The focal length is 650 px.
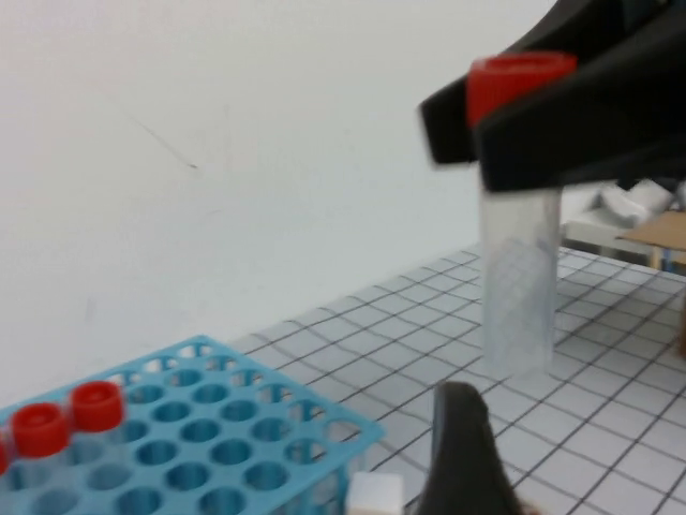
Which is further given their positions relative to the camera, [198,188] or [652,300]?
[652,300]

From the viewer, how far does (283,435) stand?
432 mm

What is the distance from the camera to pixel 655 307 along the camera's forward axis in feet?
2.790

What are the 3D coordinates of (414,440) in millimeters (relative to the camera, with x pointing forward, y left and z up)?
(528, -55, -144)

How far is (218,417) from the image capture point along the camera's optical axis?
1.444 feet

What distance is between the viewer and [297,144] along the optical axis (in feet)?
2.261

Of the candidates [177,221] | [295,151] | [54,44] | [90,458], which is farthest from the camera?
[295,151]

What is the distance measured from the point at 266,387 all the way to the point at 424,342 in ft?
0.893

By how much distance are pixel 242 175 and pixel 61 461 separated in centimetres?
35.0

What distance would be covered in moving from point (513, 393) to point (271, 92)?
37.3cm

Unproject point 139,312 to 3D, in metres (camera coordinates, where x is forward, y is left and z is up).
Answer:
(0.590, 0.186, -0.045)

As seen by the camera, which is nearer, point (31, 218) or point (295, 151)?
point (31, 218)

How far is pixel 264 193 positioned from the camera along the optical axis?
2.200ft

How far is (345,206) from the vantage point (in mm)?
770

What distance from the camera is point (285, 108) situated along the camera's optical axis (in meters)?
0.667

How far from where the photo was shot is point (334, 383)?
0.611 metres

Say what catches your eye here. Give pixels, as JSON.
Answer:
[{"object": "test tube", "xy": [517, 279]}]

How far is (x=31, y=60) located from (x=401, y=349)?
43.0 cm
